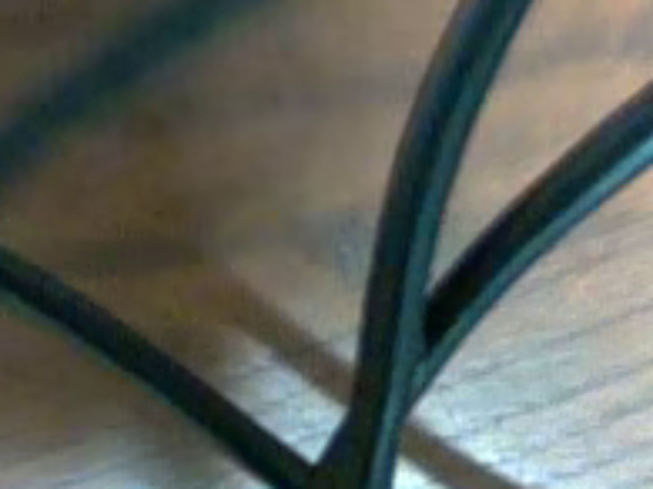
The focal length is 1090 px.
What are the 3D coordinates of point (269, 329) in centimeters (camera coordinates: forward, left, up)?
(12.8, 0.7, -1.0)

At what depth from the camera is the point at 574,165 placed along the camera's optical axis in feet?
0.420

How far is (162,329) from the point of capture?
0.125m

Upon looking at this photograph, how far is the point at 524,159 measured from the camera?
0.431ft

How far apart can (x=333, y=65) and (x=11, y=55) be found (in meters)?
0.035

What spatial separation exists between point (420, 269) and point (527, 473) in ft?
0.104

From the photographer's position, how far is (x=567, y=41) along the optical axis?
131mm

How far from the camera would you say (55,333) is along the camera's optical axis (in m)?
0.123

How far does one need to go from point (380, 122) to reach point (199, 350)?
0.033 meters

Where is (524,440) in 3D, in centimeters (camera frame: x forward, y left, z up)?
(13.4, -2.4, -2.4)

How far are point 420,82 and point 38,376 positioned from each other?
0.055 metres

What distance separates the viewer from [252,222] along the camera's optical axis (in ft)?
0.415

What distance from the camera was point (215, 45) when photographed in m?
0.124

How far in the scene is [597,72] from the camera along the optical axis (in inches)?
5.20

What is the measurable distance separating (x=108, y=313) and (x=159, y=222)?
12 mm

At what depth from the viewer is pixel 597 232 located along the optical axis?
0.134m

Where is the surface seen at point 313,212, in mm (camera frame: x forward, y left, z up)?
(127, 2, 3)

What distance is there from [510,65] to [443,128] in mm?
13
